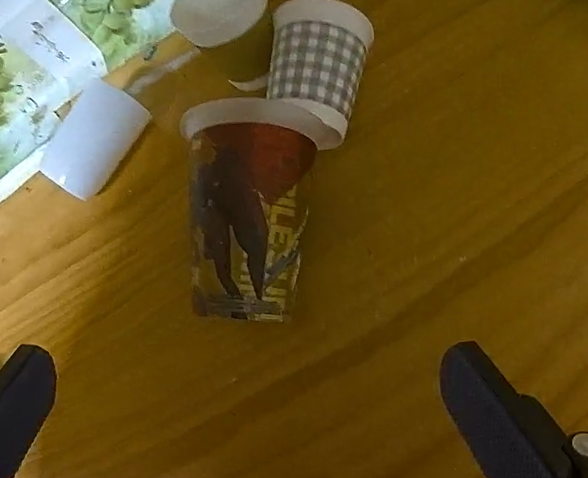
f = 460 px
Estimate depth: pixel (x=538, y=464).
=> The camera depth at pixel (x=538, y=464) is 2.7in.
Estimate the distance from the camera to pixel (x=433, y=470).
=> Looking through the camera, pixel (x=433, y=470) is about 8.8in away.
Pixel (x=72, y=143) and pixel (x=456, y=395): which one is nearer to the camera?
=> Of pixel (x=72, y=143) and pixel (x=456, y=395), the camera is closer to pixel (x=456, y=395).
